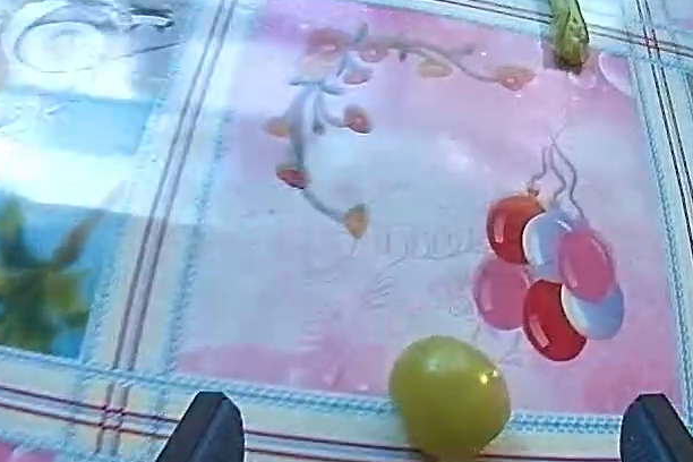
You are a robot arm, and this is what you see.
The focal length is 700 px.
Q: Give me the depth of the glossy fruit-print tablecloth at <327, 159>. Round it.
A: 18 cm
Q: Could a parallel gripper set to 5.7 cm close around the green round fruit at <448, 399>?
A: yes
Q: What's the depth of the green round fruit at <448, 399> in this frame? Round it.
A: 13 cm
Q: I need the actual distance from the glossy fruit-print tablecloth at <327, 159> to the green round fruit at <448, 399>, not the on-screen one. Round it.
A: 7 cm
